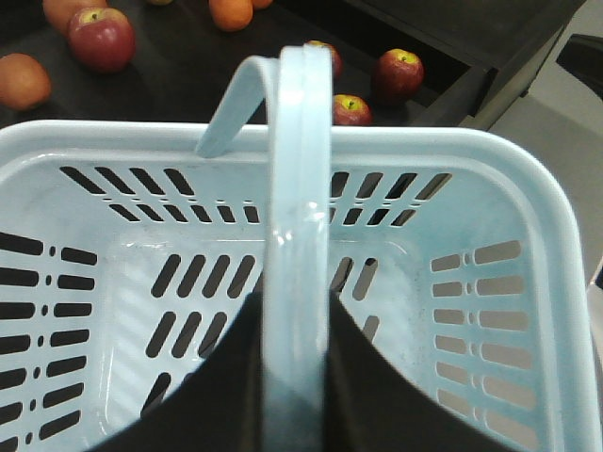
Measured from the camera, the basket at pixel (x=113, y=140) is 0.21m away.
In this image, the depth of the spot at (x=535, y=240) is roughly 0.20m.
The z-distance from the camera to the spot at (x=32, y=135) is 0.21m.
The distance from the basket at pixel (x=113, y=140) to the spot at (x=32, y=135) is 0.03m.
From the look of it, the spot at (x=426, y=246) is 0.31m from the camera.
